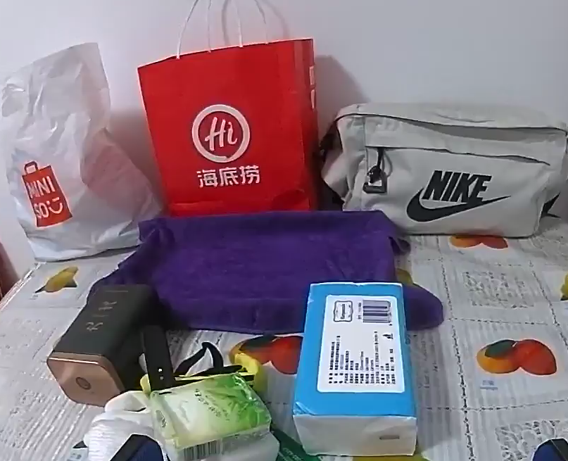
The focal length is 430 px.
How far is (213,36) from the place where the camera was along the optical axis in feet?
2.150

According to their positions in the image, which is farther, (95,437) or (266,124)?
(266,124)

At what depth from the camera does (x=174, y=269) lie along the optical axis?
58.5cm

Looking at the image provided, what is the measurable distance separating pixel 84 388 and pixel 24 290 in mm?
339

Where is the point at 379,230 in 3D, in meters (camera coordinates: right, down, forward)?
(0.121, -0.001, 0.544)

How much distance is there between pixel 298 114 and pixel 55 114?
0.344 meters

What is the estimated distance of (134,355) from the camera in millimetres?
397

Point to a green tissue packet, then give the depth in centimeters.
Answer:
(210, 414), 27.0 centimeters

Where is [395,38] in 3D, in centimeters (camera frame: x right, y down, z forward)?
(16.1, -30.8, 61.9)

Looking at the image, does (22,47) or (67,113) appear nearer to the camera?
(67,113)

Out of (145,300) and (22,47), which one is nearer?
(145,300)

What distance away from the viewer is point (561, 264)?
0.498 m

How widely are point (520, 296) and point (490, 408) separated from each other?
184 millimetres

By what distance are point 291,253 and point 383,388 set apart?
0.308 m

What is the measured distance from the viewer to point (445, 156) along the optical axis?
21.63 inches

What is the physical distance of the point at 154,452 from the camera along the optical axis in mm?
99

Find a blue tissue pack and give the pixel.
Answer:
(357, 365)

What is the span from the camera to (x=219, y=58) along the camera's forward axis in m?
0.552

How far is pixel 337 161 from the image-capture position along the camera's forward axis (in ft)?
2.058
